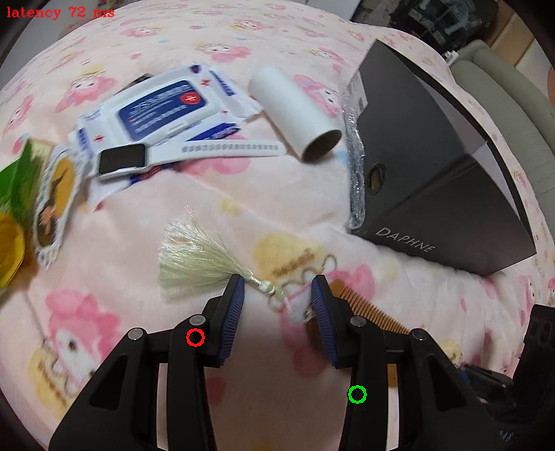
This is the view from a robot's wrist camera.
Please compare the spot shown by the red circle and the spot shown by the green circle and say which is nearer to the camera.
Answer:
the spot shown by the green circle
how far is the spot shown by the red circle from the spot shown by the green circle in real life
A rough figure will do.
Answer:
6 cm
